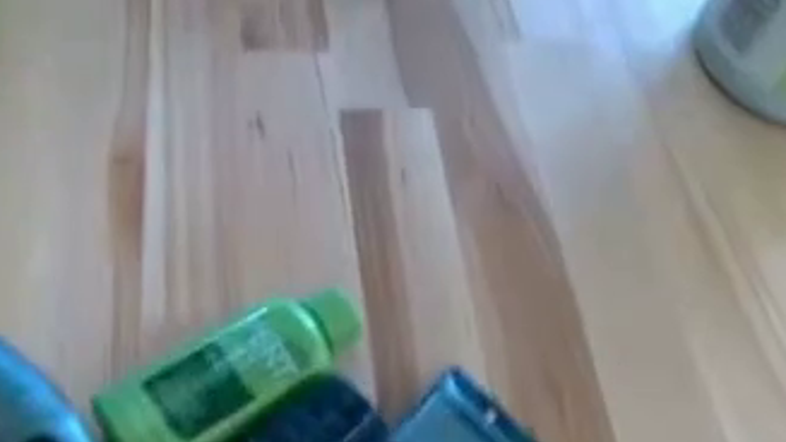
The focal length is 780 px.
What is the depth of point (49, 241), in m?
0.31
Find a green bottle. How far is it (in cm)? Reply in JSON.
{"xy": [176, 409], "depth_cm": 25.2}
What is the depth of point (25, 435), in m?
0.23
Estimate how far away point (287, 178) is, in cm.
33.5
